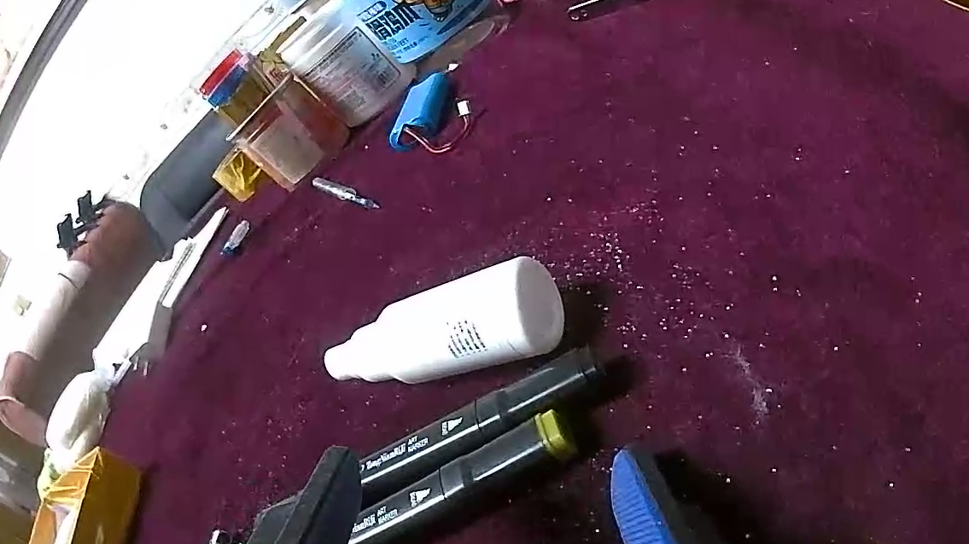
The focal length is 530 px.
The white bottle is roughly 0.028 m across.
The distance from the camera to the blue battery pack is 0.321 m.
